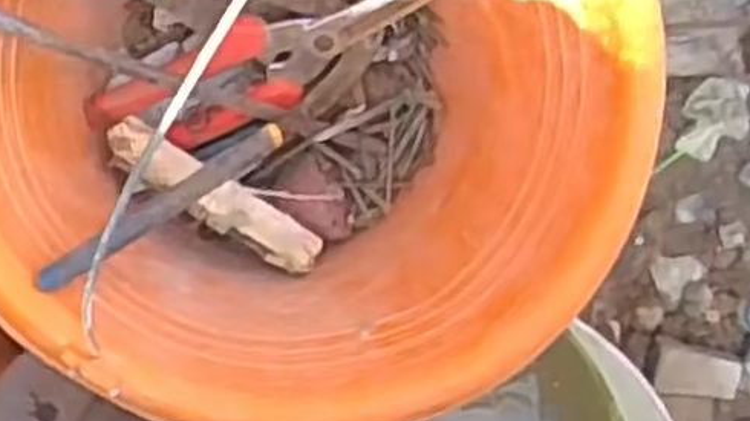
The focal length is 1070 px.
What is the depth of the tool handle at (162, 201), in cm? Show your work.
Edges: (36, 284), (281, 129)
Real size ≈ 10.9 cm
Size in the image = √((281 − 36)² + (284 − 129)²) = 290 px
Distance = focal length × real size / size in the image = 1070 × 10.9 / 290 = 40.2 cm
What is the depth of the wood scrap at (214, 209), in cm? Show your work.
Edges: (107, 134), (315, 263)
Real size ≈ 10.9 cm
Size in the image = √((315 − 107)² + (263 − 134)²) = 245 px
Distance = focal length × real size / size in the image = 1070 × 10.9 / 245 = 47.6 cm
